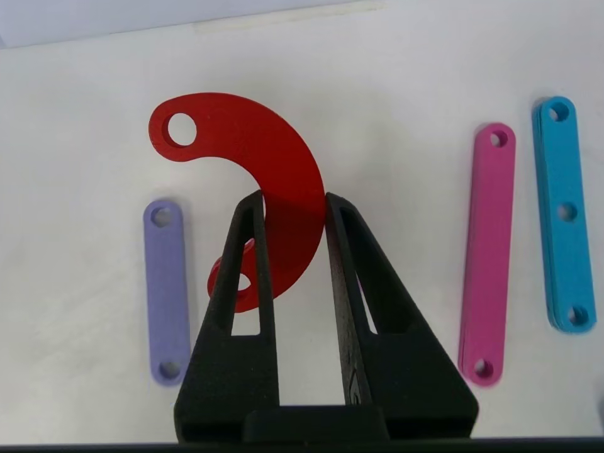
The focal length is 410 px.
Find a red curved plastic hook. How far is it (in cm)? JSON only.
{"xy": [246, 136], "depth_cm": 12.5}
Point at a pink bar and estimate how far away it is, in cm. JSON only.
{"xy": [481, 350], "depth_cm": 19.1}
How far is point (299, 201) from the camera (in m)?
0.130
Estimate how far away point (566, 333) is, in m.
0.199
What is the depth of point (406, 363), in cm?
7.3
